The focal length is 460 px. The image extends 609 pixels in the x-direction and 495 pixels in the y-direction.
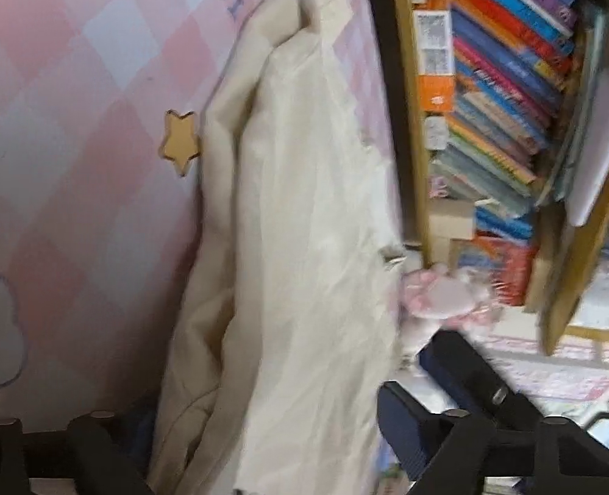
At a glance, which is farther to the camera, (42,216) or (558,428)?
(42,216)

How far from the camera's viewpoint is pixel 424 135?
578 mm

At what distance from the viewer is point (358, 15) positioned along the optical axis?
0.381 metres

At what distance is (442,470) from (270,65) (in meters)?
0.174

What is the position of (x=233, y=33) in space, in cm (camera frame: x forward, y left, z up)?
(19.2, 3.1, 9.9)

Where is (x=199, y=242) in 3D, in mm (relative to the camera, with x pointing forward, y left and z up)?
(182, 43, 2)

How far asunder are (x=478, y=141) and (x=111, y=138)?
0.601m

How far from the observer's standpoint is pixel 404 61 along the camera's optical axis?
0.483 m

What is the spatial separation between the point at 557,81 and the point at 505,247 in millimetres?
354

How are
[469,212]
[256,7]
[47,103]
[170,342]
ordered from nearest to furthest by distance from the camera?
[47,103] < [170,342] < [256,7] < [469,212]

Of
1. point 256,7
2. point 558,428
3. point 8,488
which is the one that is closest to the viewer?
point 8,488

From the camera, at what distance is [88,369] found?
0.414 ft

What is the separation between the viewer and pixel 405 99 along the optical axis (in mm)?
567

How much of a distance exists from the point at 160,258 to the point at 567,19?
53.3 centimetres

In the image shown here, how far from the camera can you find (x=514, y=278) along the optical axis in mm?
852

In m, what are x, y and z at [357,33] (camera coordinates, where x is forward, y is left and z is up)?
(0.384, -0.050, 0.196)

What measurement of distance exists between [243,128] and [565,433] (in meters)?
0.168

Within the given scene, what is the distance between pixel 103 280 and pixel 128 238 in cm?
1.8

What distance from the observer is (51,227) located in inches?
4.34

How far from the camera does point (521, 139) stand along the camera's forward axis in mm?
613

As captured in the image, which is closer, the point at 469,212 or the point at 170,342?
the point at 170,342

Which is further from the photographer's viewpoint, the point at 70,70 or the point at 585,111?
the point at 585,111

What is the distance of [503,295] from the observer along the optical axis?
892mm
